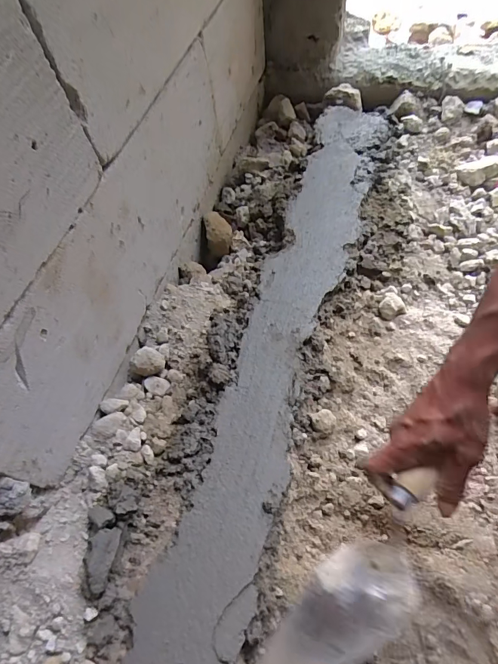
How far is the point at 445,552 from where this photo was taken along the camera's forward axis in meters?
0.44

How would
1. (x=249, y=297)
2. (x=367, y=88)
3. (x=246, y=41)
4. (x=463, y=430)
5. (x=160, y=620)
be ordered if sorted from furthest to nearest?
(x=367, y=88) → (x=246, y=41) → (x=249, y=297) → (x=160, y=620) → (x=463, y=430)

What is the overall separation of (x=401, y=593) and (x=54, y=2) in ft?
1.80

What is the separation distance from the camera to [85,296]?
430 millimetres

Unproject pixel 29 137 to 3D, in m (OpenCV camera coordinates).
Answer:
(-0.174, -0.155, 0.316)

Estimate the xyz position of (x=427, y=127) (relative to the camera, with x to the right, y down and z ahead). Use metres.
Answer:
(0.356, -0.408, 0.793)

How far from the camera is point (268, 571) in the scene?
0.43 m

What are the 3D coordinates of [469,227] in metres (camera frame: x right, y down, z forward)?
(0.367, -0.174, 0.661)

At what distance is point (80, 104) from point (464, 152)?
2.263 feet

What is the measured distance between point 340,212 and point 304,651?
576 millimetres

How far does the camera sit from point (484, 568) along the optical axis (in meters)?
0.42

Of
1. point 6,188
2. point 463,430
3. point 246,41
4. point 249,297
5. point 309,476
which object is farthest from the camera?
point 246,41

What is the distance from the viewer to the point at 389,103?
808 millimetres

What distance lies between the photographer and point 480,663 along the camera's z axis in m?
0.39

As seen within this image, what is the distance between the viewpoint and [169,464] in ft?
1.58

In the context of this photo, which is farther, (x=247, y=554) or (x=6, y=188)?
(x=247, y=554)

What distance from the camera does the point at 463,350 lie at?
352 millimetres

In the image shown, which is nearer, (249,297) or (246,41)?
(249,297)

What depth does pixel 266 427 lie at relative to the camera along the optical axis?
487mm

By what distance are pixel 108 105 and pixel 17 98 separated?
0.388 ft

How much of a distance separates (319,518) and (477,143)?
734mm

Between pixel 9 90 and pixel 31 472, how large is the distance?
34.5cm
